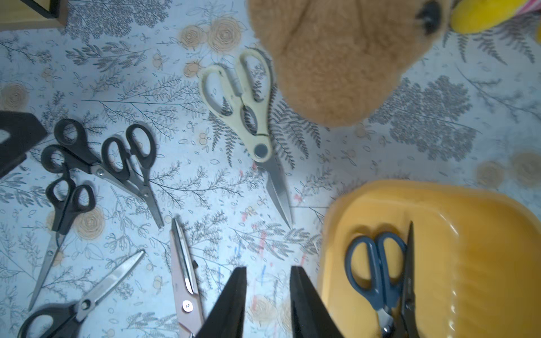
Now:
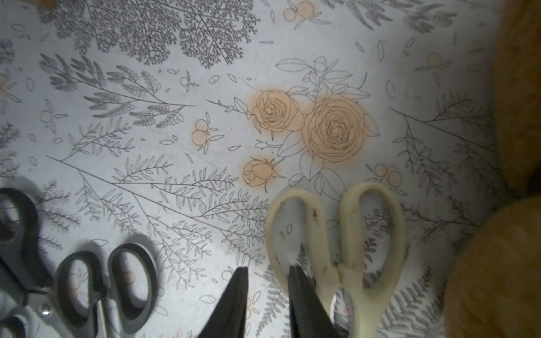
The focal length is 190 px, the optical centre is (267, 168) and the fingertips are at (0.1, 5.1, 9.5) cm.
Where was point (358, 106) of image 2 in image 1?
[232, 19]
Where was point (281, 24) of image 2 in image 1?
out of view
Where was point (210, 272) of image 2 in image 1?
[180, 127]
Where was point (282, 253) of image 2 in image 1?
[214, 103]
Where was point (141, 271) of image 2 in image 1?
[145, 137]
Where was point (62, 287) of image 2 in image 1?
[106, 160]
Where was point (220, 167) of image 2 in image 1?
[171, 73]
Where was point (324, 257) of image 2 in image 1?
[230, 91]
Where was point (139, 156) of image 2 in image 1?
[129, 83]
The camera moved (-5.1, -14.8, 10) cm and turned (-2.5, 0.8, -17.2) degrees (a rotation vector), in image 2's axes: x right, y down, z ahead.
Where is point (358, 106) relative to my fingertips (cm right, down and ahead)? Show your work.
In image 1: (232, 19)
Lens distortion: small, but non-square pixels can throw off triangulation
Depth ≈ 12.4 cm
Right of the camera ≈ 5.9 cm
Down from the camera ≈ -3.8 cm
From the fingertips = (right, down, depth) − fingertips = (5.9, -3.8, 12.4) − (0.1, 5.1, 9.5) = (5.8, -8.9, 2.9) cm
Between the fingers? no
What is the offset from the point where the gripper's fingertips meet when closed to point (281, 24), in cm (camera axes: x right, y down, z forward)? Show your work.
In image 1: out of view, so can't triangulate
Depth ≈ 12.7 cm
Right of the camera ≈ 1.0 cm
Down from the camera ≈ -9.0 cm
From the fingertips = (right, down, depth) − fingertips = (1.0, -9.0, 12.7) − (0.1, 5.1, 9.5) = (0.9, -14.1, 3.2) cm
Between the fingers? no
